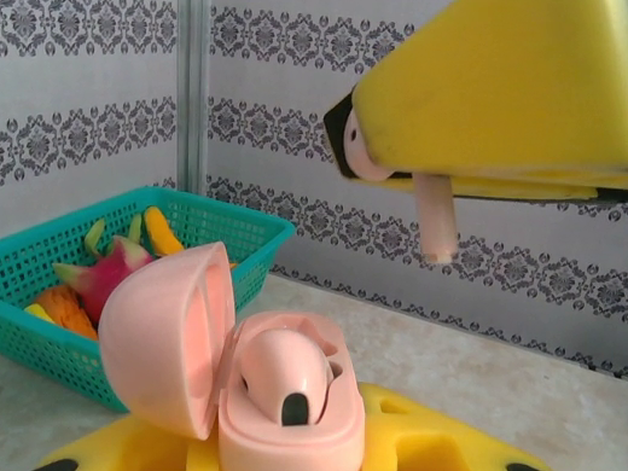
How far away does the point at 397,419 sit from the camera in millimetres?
78

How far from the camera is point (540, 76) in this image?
64 mm

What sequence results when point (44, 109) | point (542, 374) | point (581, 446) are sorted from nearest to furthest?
point (581, 446)
point (44, 109)
point (542, 374)

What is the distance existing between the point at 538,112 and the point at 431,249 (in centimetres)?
2.8

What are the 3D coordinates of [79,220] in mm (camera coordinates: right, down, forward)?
(-307, -20, 603)

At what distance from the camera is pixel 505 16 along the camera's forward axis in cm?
6.4

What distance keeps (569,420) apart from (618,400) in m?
0.087

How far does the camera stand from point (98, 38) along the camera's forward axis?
0.579m

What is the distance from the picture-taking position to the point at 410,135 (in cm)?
7.4

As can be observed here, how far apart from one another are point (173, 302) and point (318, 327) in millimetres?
32

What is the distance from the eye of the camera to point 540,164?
0.067 m

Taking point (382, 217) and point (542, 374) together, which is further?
point (382, 217)

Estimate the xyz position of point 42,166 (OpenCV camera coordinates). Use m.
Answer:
(-0.324, -0.083, 0.547)

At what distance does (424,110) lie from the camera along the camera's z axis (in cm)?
7.2

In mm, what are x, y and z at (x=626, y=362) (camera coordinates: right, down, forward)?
(426, 174, 667)

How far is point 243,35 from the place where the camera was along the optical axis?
0.710 m

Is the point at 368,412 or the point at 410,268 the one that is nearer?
the point at 368,412

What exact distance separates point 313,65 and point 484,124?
66.2 centimetres

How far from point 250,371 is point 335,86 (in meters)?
0.664

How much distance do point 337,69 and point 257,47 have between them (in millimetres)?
129

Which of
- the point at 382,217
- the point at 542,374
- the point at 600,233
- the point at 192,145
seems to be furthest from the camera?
the point at 192,145

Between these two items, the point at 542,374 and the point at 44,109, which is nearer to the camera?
the point at 44,109

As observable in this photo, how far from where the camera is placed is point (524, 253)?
0.669 metres
